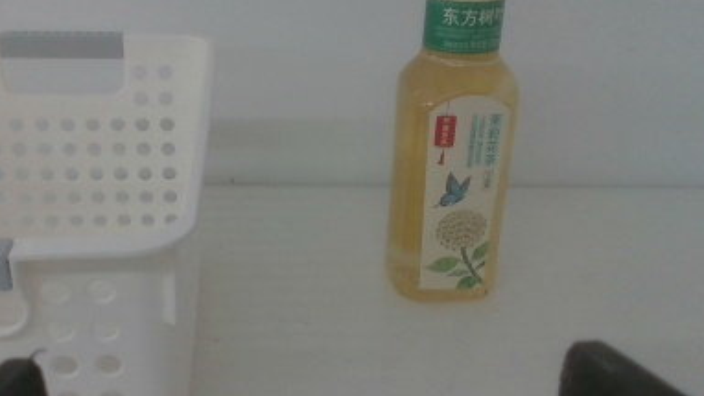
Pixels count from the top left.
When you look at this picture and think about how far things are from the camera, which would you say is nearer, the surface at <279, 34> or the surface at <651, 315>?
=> The surface at <651, 315>
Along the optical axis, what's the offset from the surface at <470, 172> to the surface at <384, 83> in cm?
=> 16.3 cm
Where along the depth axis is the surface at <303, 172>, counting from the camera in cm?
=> 65.6 cm
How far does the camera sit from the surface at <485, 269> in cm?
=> 50.1 cm
